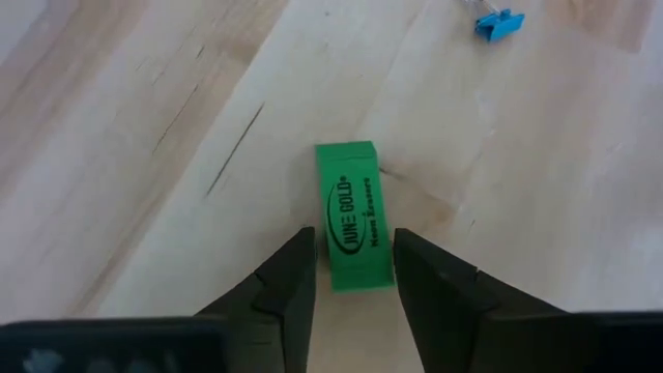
> how long the flat green rectangular eraser seen at (356, 228) is?
4.6 cm
> What does the flat green rectangular eraser seen at (356, 228) measure across?
1.9 cm
